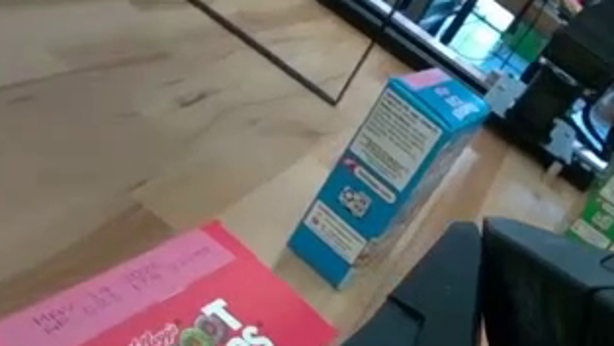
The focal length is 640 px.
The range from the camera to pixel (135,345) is 129 millimetres.
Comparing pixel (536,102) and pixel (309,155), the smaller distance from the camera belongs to pixel (309,155).
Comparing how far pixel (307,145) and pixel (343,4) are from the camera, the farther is pixel (343,4).
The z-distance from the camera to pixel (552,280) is 66 millimetres.
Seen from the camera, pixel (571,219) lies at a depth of 573 millimetres.
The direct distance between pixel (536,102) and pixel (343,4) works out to 266 millimetres.
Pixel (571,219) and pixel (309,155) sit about 272 millimetres from each other.
